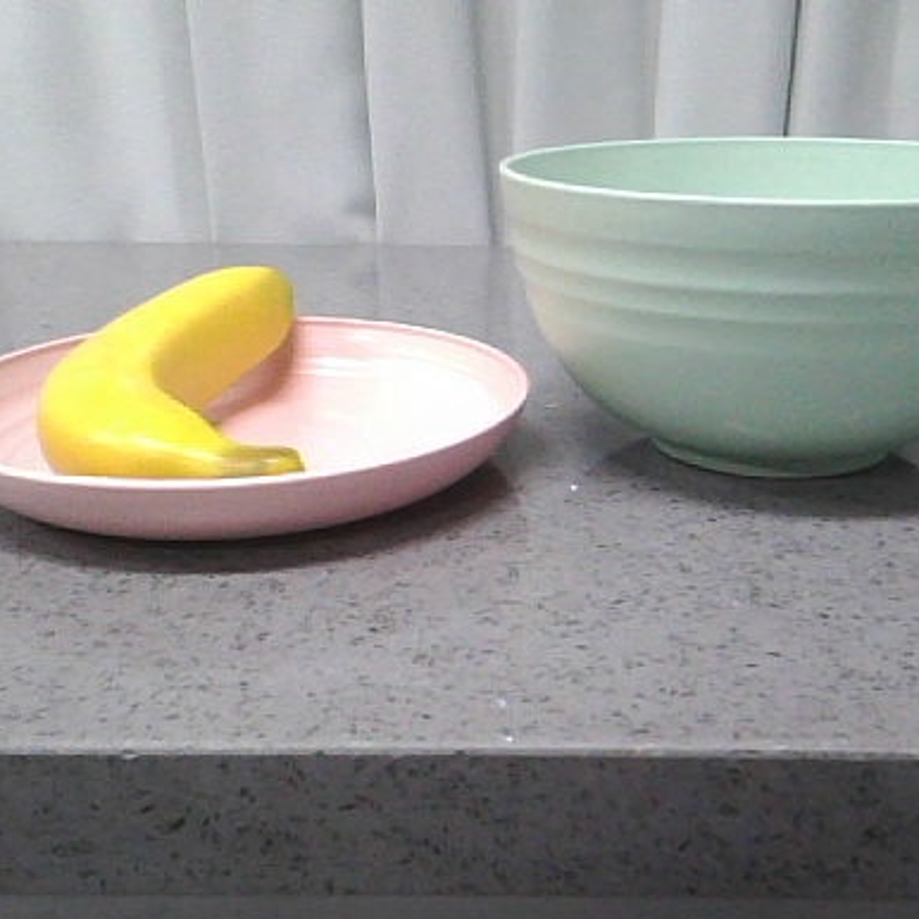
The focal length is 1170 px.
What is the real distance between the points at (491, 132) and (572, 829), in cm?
68.9
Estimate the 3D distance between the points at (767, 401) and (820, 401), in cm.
1.5
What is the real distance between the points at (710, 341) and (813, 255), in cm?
3.7
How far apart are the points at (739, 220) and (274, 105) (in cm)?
58.2
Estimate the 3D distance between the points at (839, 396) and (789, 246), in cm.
4.9
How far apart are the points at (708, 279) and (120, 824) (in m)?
0.21
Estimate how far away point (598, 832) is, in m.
0.26
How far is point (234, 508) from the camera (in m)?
0.32
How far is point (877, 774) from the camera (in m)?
0.25
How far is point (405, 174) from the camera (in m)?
0.81
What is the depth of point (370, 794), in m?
0.26
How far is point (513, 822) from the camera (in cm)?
25.9
